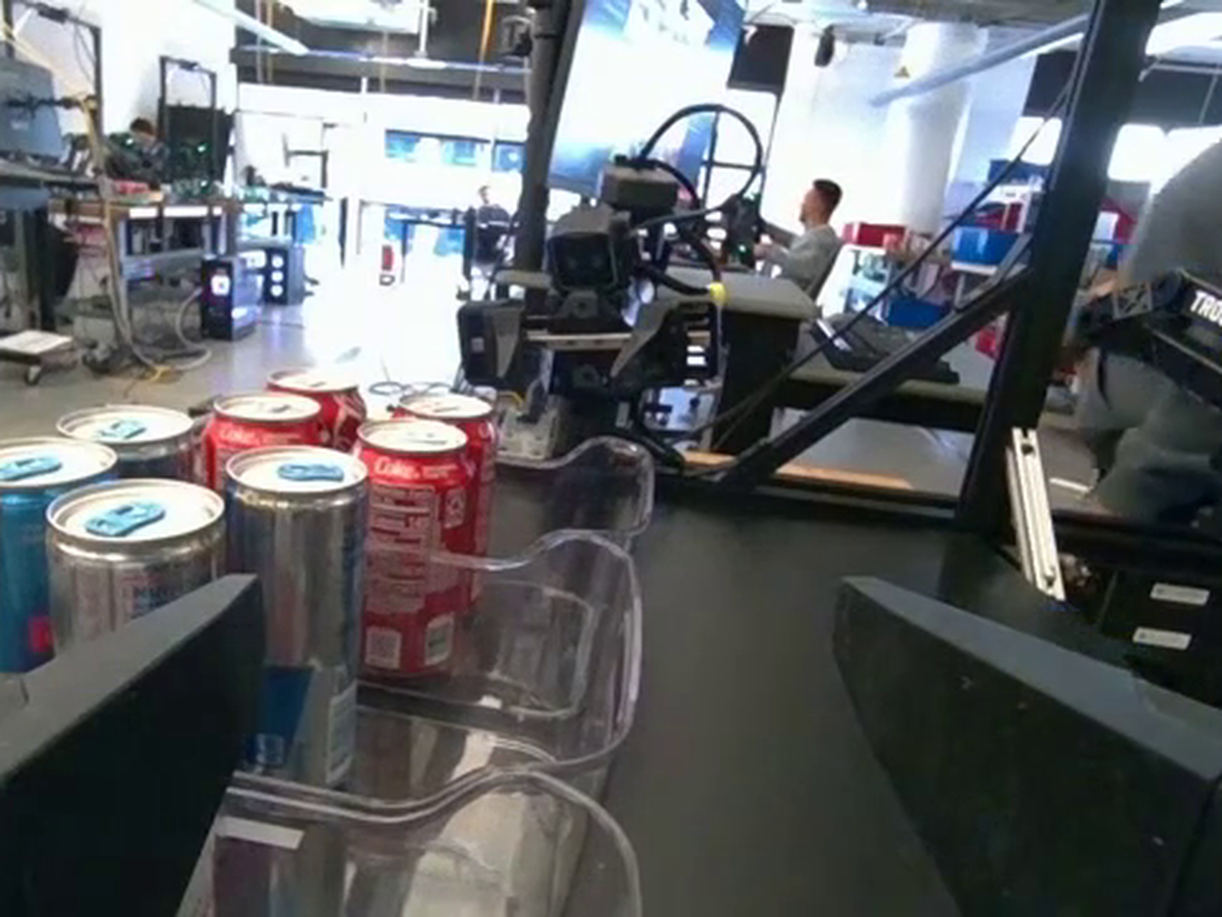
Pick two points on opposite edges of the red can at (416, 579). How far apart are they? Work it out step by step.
Real size ≈ 12.9 cm
Opposite edges: (413, 418), (419, 673)
Apparent size = √((419 − 413)² + (673 − 418)²) = 255 px
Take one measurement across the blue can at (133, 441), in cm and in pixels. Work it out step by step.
Real size ≈ 5.0 cm
Opposite edges: (69, 437), (198, 446)
Apparent size = √((198 − 69)² + (446 − 437)²) = 129 px
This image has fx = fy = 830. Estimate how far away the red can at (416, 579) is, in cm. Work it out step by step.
Depth = focal length × real size ÷ apparent size = 830 × 12.9 ÷ 255 = 42.0 cm
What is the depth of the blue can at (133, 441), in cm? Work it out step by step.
Depth = focal length × real size ÷ apparent size = 830 × 5.0 ÷ 129 = 32.2 cm
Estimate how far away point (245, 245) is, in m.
4.278
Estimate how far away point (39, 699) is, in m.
0.070
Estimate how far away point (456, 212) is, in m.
4.140
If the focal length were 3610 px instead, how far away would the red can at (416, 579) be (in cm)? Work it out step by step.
Depth = focal length × real size ÷ apparent size = 3610 × 12.9 ÷ 255 = 182.6 cm
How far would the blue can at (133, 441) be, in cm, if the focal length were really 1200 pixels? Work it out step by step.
Depth = focal length × real size ÷ apparent size = 1200 × 5.0 ÷ 129 = 46.5 cm
